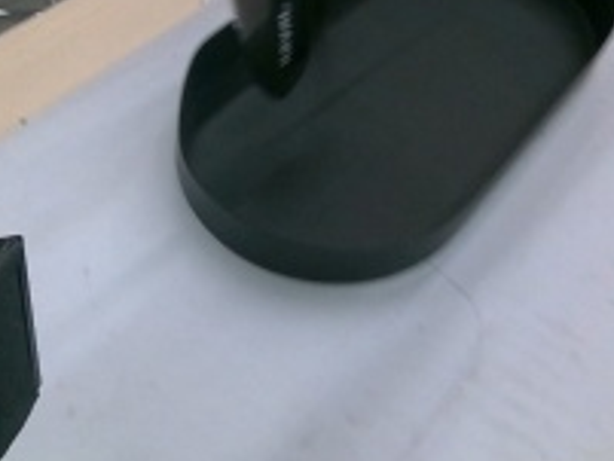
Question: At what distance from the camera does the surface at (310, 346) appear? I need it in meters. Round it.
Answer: The surface at (310, 346) lies at roughly 0.28 metres from the camera.

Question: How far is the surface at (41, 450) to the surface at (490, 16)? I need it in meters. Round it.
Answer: Measured in 3D, the distance from the surface at (41, 450) to the surface at (490, 16) is 0.34 metres.

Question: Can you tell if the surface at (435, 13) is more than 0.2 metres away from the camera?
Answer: Yes

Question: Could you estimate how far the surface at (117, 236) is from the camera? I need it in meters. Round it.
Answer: Relative to the camera, the surface at (117, 236) sits at a depth of 0.30 metres.

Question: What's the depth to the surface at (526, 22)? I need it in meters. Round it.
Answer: The surface at (526, 22) has a depth from the camera of 0.41 metres.

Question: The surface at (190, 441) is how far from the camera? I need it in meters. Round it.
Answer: The camera sees the surface at (190, 441) at a depth of 0.25 metres.

